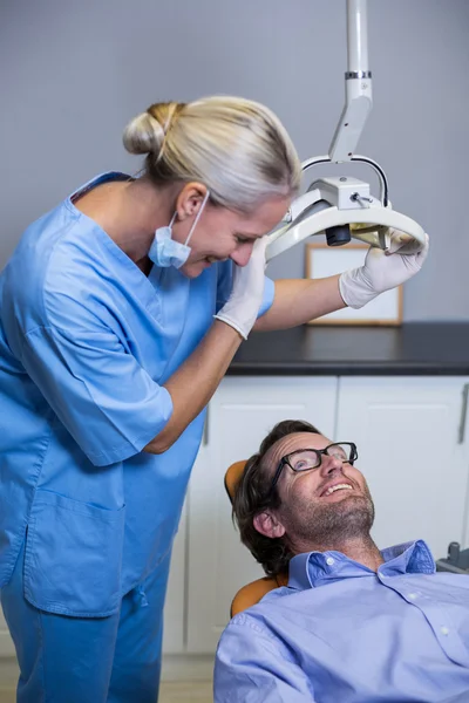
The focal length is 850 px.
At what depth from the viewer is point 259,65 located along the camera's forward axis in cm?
250

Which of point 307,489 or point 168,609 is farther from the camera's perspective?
point 168,609

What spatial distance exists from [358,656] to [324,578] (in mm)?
188

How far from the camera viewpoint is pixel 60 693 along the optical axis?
1.56m

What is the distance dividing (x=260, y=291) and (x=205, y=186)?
312 mm

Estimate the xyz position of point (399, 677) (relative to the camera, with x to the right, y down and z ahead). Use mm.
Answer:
(257, 509, 1329)

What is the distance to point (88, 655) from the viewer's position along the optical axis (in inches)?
60.4

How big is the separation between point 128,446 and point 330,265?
4.63 ft

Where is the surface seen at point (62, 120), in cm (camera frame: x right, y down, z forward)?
(-50, -67, 247)

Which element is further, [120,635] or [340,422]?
[340,422]

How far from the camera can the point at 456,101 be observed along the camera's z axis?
2.60 meters

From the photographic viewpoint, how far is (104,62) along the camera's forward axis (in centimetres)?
245

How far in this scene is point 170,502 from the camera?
5.26ft

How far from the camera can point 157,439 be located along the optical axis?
141cm

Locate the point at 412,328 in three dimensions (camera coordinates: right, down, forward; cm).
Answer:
(56, -7, 266)

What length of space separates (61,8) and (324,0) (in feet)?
2.47

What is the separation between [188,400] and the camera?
1.40 metres

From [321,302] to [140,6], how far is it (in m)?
1.20

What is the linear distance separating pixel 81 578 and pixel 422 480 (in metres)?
1.19

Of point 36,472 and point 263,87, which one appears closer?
point 36,472

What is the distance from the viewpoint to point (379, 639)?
140 cm
